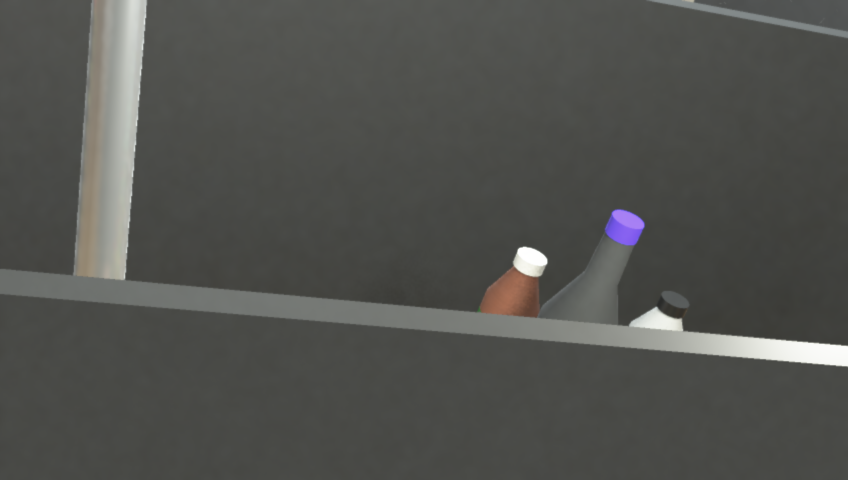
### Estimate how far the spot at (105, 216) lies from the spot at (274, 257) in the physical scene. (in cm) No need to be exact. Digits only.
67

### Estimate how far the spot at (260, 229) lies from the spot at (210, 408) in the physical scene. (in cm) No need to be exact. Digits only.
128

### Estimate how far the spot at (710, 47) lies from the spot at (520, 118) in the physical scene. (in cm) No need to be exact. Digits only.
24

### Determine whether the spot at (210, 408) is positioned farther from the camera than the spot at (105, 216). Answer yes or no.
No.

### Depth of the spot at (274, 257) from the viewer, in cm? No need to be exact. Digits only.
224

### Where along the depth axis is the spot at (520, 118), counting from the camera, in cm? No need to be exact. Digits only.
226

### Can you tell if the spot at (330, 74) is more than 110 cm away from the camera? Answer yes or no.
Yes.

